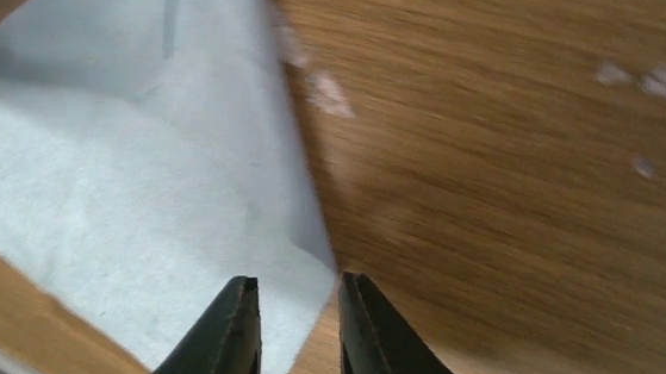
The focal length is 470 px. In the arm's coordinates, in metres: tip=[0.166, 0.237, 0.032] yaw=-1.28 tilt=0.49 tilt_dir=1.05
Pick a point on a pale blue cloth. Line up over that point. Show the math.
Pale blue cloth: at (122, 156)
Spot straight below the gripper: (332, 261)
Error right in the image ≈ -0.064 m
Error up in the image ≈ 0.024 m
Image right, in the arm's axes = (cos(yaw), sin(yaw)) = (cos(-1.28), sin(-1.28)) = (0.287, -0.958)
Image up, in the arm's axes = (-sin(yaw), cos(yaw)) = (0.958, 0.287)
Move = error right × image right + error up × image up = -0.064 × (0.287, -0.958) + 0.024 × (0.958, 0.287) = (0.005, 0.068) m
Goal = tip + move = (0.166, 0.237) + (0.005, 0.068) = (0.171, 0.305) m
Length of the move = √(0.005² + 0.068²) = 0.068 m
Already lined up (within 0.02 m)? 0.068 ≥ 0.02, so no
